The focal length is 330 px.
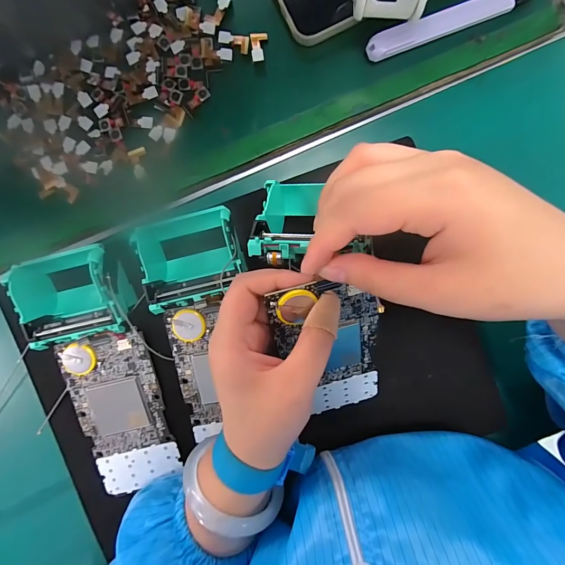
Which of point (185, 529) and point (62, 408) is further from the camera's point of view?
point (62, 408)

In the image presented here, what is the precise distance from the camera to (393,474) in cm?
20.4

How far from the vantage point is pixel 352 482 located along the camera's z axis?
0.200 meters

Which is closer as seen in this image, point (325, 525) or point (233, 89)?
point (325, 525)

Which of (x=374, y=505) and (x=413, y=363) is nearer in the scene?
(x=374, y=505)

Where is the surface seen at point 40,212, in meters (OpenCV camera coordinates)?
(-0.181, -0.053, 0.247)

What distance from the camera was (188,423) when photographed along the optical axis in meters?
0.257

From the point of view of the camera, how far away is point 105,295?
221 mm

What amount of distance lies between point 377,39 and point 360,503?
12.06 inches

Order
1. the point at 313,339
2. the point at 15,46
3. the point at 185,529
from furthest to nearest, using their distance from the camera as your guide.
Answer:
the point at 15,46
the point at 185,529
the point at 313,339

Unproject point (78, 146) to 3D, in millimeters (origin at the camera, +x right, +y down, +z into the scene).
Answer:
(-150, -100, 243)

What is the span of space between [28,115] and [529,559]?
41.5 centimetres

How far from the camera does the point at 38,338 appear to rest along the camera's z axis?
231 millimetres

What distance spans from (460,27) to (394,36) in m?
0.053

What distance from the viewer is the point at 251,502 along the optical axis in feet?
0.678

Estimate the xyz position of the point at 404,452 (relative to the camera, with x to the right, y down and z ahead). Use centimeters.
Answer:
(8.2, 11.4, 22.1)

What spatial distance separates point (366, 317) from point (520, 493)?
5.07 inches

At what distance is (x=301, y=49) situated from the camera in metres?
0.246

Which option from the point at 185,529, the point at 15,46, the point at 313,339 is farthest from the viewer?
the point at 15,46

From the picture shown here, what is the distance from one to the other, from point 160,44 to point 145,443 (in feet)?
0.984

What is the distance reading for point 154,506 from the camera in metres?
0.226

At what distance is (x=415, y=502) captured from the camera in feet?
0.619

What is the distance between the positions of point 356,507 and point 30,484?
0.597 m
